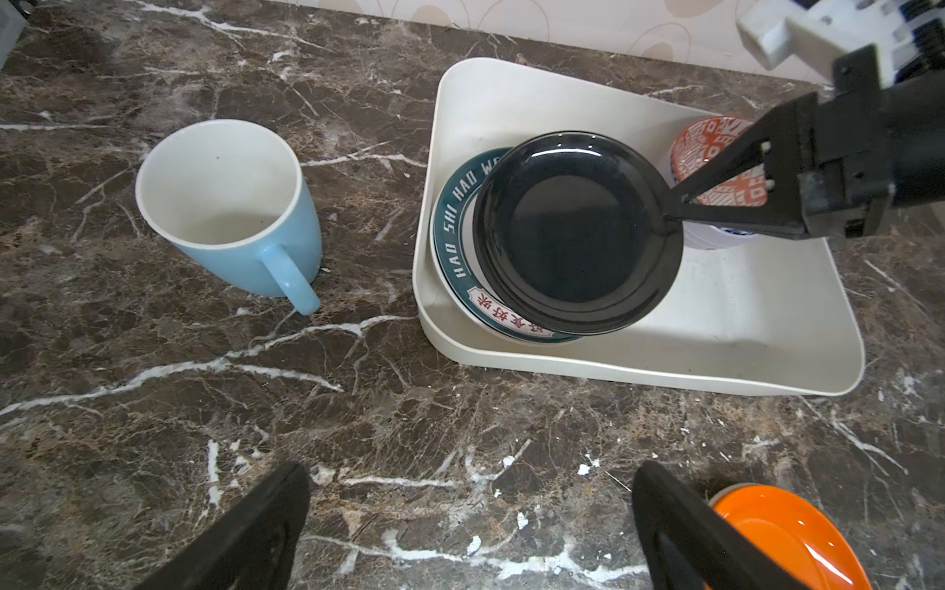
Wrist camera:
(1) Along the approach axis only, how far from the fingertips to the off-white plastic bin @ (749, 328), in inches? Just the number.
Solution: 8.9
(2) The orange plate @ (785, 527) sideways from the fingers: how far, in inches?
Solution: right 10.4
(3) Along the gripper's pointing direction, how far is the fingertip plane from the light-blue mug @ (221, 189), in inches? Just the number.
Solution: 7.0
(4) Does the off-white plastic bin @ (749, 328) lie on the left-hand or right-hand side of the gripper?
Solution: right
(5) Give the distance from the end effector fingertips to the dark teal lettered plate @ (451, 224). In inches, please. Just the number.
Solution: 8.6
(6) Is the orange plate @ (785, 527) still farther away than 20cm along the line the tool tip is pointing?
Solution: nope
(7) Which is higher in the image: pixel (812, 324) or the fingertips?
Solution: pixel (812, 324)
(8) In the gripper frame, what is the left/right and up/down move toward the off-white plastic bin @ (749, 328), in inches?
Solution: right 11.6 and down 3.7
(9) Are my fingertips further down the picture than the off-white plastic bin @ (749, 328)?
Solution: yep
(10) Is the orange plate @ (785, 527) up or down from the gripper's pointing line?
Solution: down
